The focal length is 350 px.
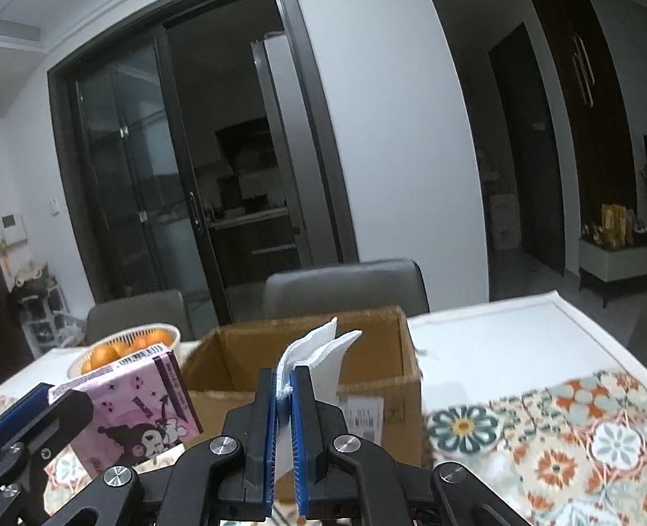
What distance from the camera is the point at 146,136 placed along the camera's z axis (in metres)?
1.569

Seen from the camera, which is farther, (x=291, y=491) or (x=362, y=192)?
(x=362, y=192)

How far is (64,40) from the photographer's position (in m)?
1.301

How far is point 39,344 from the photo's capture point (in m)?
1.638

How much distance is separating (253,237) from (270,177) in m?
0.677

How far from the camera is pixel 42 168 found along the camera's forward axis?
1547 millimetres

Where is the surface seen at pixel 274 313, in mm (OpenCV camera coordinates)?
(-110, 115, 772)

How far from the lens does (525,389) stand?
39.1 cm

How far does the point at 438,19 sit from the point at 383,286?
1.272 meters

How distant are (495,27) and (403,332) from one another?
11.390 feet

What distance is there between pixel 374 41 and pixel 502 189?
252.6 cm

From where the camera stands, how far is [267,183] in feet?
11.810

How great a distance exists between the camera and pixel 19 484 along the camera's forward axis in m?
0.054

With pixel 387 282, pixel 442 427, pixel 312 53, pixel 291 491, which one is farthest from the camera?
pixel 312 53

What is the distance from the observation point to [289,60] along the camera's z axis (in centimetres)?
145.6

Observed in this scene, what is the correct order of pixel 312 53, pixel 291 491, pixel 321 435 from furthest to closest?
pixel 312 53 → pixel 291 491 → pixel 321 435

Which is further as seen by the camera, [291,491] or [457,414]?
[457,414]

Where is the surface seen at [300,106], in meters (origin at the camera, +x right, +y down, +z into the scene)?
(-0.093, -0.734, 1.501)

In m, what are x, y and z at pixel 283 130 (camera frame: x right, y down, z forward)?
(-0.186, -0.658, 1.618)

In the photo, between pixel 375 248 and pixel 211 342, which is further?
pixel 375 248

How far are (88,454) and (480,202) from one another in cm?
152.7

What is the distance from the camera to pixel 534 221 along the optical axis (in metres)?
2.856

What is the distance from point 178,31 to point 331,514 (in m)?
2.235
